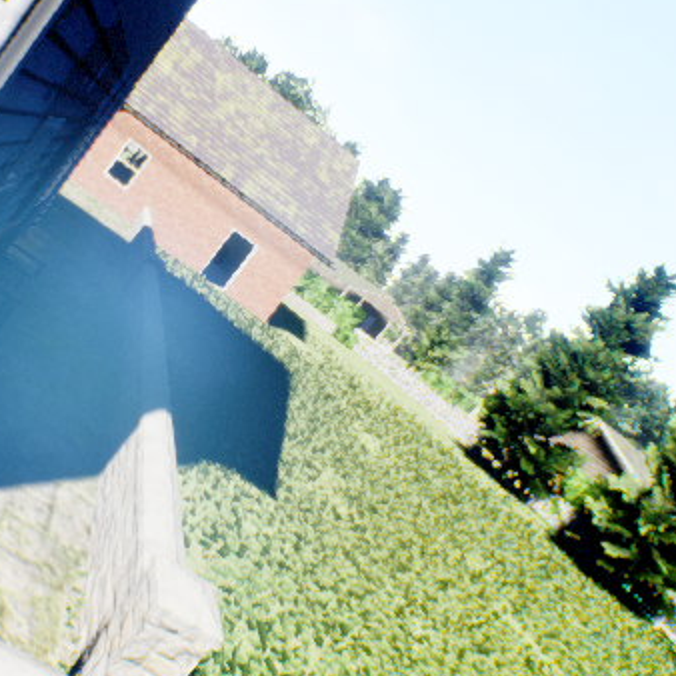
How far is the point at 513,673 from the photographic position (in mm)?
10445

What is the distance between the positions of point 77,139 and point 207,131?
1579 cm

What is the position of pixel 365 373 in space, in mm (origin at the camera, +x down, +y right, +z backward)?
(1637, 1116, -34536)

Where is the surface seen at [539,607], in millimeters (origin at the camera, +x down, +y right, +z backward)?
(5642, 4097, -15596)

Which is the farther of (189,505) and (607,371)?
(607,371)

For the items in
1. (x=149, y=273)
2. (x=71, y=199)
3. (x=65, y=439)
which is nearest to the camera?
(x=65, y=439)

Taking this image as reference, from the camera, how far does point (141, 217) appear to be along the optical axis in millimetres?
20463

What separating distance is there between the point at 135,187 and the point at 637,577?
21.5 metres

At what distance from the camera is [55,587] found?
448 centimetres

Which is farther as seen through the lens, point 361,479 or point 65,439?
point 361,479

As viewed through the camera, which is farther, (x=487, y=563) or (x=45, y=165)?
(x=487, y=563)

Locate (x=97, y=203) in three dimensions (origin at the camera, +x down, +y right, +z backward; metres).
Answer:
(-4.58, -8.19, -20.27)

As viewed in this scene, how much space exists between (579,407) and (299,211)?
16.7 m

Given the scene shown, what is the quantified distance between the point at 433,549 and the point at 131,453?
8837mm

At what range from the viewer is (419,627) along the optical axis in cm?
946

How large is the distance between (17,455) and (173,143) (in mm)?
17640

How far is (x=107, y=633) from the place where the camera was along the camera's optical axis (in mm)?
3854

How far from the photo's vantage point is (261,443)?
11.0 m

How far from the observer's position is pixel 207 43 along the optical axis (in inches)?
978

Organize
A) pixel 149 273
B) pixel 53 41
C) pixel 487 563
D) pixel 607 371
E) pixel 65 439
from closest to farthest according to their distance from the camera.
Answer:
pixel 53 41 < pixel 65 439 < pixel 149 273 < pixel 487 563 < pixel 607 371

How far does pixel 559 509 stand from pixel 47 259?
2676 centimetres

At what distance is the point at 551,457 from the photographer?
3062cm

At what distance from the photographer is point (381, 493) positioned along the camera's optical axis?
45.5 ft
